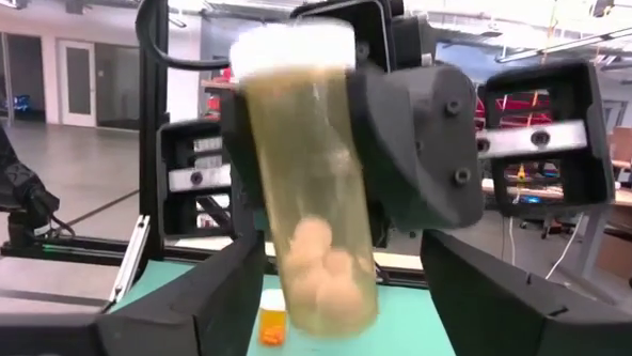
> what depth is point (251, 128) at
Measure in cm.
7.5
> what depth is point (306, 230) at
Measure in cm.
8.4
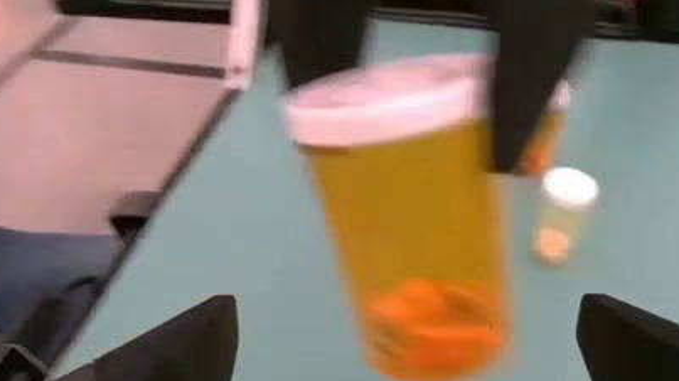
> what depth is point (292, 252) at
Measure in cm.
36.1
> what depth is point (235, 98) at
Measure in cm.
49.0
